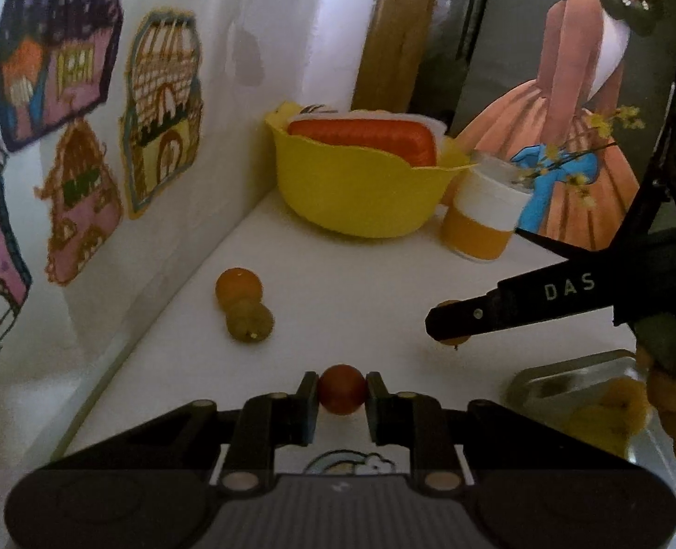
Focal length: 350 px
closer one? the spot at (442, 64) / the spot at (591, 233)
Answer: The spot at (442, 64) is the nearer one.
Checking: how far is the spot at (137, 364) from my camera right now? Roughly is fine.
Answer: I'd estimate 7 in.
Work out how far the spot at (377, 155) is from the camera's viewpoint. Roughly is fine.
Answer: Looks like 9 in.
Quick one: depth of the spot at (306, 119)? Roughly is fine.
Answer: The depth is 13 in.
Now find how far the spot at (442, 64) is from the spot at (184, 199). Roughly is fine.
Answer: approx 23 in
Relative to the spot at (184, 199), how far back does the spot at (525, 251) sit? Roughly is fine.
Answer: Around 9 in, I think.
